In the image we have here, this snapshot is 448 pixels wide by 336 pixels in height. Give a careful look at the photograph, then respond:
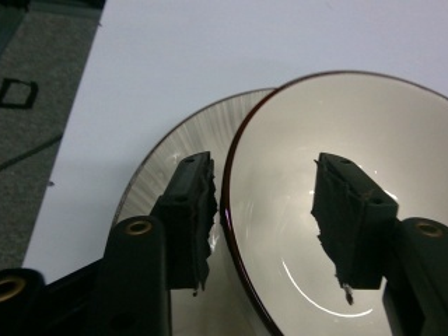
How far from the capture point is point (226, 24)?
9.28 inches

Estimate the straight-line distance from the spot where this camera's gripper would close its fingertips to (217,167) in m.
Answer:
0.051

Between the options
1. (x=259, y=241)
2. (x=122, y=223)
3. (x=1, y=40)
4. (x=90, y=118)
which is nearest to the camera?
(x=122, y=223)

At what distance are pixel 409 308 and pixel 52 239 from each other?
0.142 m

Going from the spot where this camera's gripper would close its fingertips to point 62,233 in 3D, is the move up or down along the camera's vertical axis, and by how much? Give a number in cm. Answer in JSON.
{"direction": "down", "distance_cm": 2.3}

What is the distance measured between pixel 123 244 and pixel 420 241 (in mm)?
63

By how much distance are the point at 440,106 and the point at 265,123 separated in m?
0.070

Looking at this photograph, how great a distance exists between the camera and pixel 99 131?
17.4cm

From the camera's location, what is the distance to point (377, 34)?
10.12 inches

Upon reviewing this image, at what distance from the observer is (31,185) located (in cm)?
82.2

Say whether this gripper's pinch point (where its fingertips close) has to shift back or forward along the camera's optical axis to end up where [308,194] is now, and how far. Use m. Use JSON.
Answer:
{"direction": "forward", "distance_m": 0.047}

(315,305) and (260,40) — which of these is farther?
(260,40)

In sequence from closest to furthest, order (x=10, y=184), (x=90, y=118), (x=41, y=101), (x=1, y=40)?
(x=90, y=118) → (x=10, y=184) → (x=41, y=101) → (x=1, y=40)

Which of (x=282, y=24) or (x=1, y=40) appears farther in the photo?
(x=1, y=40)

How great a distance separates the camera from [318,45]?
9.37 inches

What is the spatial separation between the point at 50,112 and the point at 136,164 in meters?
0.922

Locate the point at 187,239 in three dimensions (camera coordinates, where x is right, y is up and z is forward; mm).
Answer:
(-9, -18, 76)

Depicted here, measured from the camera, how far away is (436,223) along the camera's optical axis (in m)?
0.068

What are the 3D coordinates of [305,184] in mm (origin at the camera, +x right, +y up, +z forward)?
(42, -8, 155)

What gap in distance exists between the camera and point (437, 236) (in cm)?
6.5

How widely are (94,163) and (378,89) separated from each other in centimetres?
14.0

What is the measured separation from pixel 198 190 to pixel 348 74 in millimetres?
73

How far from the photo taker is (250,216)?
0.486 feet

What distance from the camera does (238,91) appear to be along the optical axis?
20.2 cm

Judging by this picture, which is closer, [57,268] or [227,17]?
[57,268]

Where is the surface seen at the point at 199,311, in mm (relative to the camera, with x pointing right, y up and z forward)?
(-10, -62, 131)

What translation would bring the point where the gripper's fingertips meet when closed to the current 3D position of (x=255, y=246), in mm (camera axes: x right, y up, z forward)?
(1, -31, 33)
